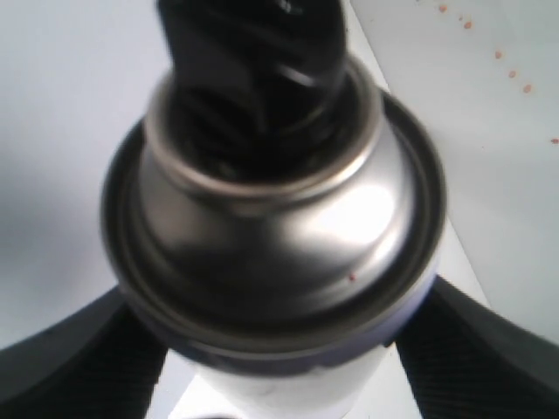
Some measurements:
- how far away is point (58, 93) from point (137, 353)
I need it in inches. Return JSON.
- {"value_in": 5.9}
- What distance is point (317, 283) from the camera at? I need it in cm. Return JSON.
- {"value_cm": 7.6}
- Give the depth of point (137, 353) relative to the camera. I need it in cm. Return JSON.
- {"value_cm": 10.0}
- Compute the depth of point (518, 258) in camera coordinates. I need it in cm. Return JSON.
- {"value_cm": 55.2}
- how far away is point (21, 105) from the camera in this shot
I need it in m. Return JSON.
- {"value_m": 0.188}
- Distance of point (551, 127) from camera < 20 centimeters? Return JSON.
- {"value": false}
